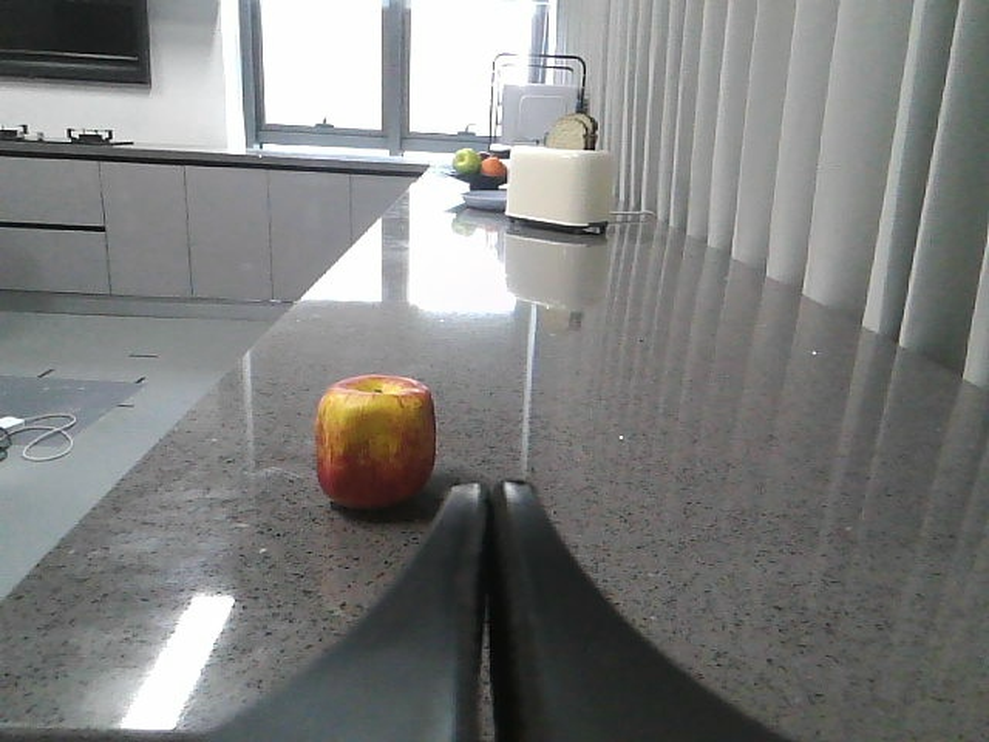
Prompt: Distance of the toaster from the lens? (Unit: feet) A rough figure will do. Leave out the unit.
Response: 5

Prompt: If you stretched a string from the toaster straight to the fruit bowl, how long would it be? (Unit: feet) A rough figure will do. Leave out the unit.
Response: 3

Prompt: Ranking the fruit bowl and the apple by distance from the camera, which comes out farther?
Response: fruit bowl

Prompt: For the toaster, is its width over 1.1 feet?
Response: no

